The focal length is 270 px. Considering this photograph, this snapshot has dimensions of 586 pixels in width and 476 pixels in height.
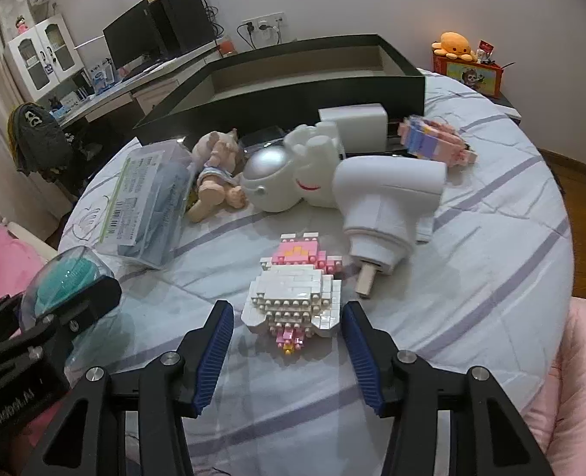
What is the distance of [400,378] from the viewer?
6.7 centimetres

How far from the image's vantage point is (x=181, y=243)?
0.176 m

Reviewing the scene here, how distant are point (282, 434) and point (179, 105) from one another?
14.18 inches

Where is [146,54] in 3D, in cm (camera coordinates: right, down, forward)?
(-90.6, -116.3, 117.7)

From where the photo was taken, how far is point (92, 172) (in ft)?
4.732

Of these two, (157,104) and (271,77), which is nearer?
(157,104)

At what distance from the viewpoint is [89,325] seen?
93mm

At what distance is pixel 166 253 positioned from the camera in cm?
16.5

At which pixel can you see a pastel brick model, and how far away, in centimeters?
(433,140), 15.1 centimeters

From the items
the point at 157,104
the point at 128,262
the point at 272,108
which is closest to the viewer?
the point at 128,262

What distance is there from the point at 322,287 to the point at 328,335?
0.068 ft

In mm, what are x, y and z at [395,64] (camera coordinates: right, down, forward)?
(117, -195, 236)

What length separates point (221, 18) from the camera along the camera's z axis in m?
1.071

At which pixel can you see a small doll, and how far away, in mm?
[215,179], 177 mm

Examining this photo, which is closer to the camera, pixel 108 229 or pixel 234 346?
pixel 234 346

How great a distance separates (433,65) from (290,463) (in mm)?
1527

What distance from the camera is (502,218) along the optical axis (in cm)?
13.0

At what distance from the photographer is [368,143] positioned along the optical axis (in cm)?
18.6

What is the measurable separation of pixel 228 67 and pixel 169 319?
39.9 centimetres
